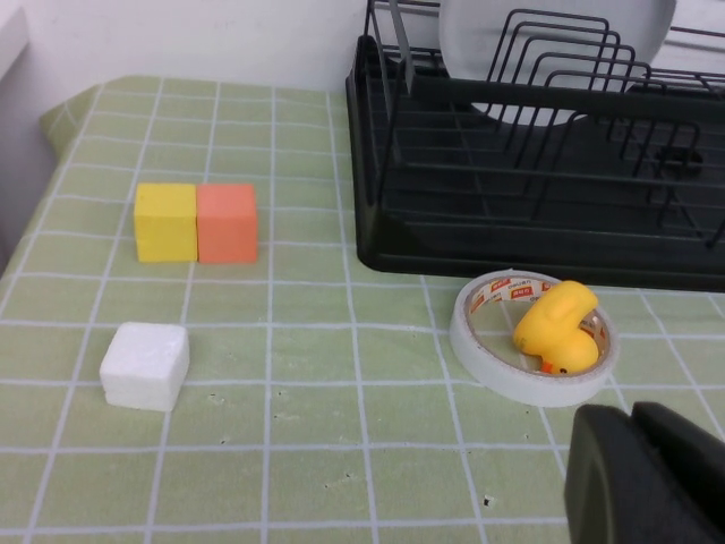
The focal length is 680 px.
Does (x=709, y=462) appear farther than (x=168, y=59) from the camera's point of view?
No

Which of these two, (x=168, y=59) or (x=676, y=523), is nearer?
(x=676, y=523)

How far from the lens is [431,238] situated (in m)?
0.46

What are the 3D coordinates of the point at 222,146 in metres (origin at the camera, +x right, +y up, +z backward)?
(-0.116, 0.115, -0.586)

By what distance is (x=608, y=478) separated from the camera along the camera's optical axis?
8.8 centimetres

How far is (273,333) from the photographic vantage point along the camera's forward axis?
41.1 cm

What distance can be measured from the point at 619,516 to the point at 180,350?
0.30m

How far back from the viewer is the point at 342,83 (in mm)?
708

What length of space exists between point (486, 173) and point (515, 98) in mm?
139

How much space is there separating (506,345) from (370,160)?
0.595 ft

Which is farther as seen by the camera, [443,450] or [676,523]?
[443,450]

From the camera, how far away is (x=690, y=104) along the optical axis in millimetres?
423

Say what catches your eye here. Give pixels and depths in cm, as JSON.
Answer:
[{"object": "plate", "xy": [476, 33], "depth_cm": 61.3}, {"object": "rack", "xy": [510, 255], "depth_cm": 46.4}, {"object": "white cube", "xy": [145, 364], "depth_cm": 34.1}]

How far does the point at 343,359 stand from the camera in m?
0.40

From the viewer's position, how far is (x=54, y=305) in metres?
0.41

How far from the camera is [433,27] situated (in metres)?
0.69

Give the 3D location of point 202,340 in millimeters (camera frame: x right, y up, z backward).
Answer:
(-91, -35, -400)

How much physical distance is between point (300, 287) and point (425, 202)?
123mm
